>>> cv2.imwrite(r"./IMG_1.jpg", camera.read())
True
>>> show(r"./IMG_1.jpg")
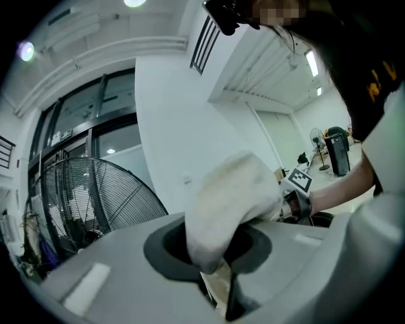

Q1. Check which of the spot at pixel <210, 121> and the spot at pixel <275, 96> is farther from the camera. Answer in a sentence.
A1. My answer is the spot at pixel <275, 96>.

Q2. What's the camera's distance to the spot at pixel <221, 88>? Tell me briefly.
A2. Roughly 1.30 meters from the viewpoint.

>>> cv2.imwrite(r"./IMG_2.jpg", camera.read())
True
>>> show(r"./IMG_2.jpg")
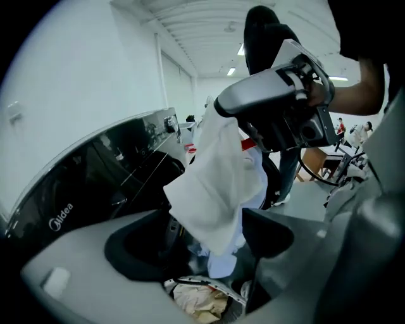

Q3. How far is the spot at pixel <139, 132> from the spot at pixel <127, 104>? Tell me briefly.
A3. About 1.05 meters apart.

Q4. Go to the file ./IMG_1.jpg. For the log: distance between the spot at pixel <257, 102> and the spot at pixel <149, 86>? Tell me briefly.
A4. approx 2.51 meters

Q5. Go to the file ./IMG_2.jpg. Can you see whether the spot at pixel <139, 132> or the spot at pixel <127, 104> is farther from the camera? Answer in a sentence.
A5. It's the spot at pixel <127, 104>.

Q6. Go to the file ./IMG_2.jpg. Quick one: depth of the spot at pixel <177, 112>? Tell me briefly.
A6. 2.51 meters, roughly.

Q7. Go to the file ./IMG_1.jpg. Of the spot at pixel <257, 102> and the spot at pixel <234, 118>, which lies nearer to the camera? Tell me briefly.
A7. The spot at pixel <234, 118>, it seems.

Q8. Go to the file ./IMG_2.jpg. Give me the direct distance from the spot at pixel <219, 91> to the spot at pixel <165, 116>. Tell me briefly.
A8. Roughly 5.64 meters in a straight line.

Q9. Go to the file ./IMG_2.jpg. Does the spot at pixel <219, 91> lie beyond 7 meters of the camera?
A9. Nope

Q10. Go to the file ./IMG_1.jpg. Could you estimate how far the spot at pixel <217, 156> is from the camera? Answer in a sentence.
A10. It's 1.27 meters away.

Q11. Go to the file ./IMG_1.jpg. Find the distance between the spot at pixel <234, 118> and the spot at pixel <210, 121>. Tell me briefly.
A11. About 0.52 meters.

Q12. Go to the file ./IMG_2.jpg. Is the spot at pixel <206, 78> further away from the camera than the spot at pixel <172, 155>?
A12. Yep

